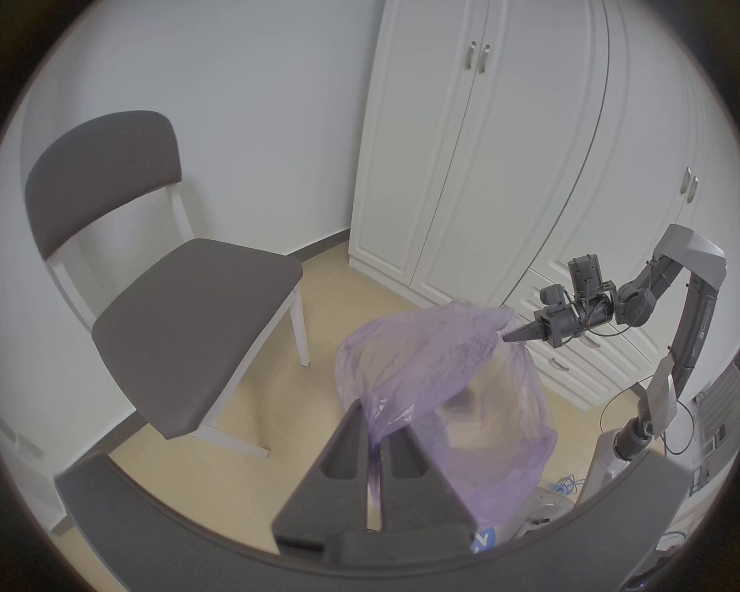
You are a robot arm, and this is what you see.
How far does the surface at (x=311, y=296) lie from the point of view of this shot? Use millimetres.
944 mm
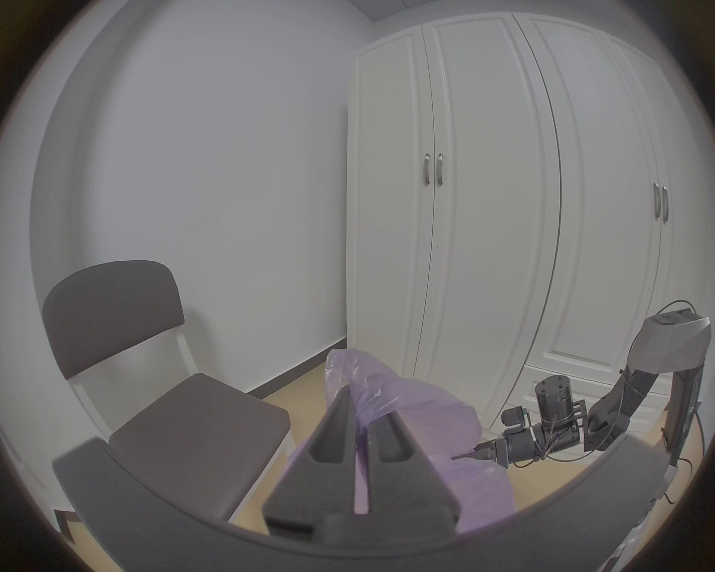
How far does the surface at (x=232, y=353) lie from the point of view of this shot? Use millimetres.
736 mm
